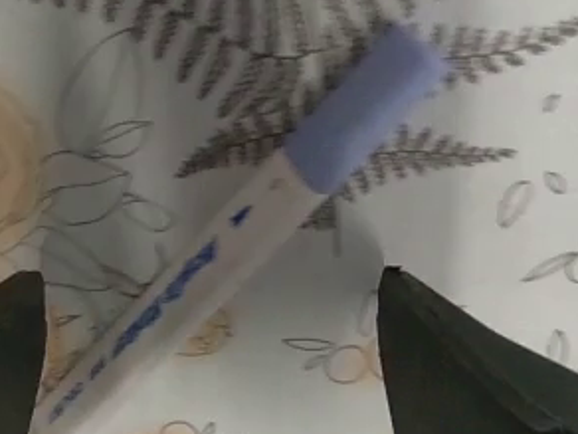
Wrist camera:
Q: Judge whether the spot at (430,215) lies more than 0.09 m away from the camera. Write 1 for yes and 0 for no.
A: 1
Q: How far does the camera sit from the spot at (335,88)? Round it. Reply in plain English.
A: It's roughly 0.14 m from the lens.
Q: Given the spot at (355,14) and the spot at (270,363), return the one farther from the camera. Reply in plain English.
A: The spot at (270,363) is farther.
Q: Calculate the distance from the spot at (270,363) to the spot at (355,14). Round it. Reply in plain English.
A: Just about 0.07 m.
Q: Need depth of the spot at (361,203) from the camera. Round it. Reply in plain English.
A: It's roughly 0.15 m from the lens.
